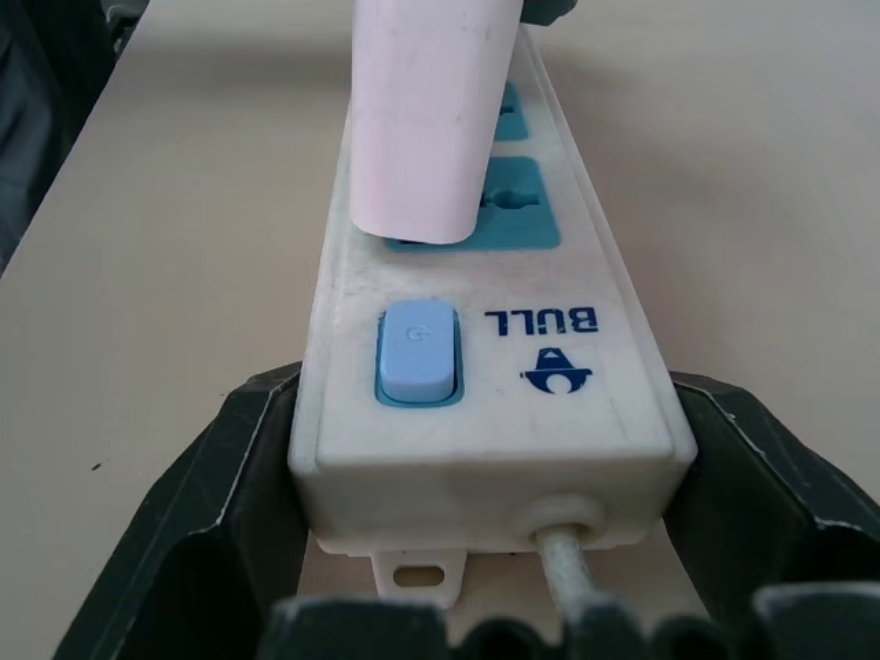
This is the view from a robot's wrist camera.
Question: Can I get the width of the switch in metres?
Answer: 0.011m

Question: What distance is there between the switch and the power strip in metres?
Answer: 0.011m

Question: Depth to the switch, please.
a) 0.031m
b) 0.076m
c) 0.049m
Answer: b

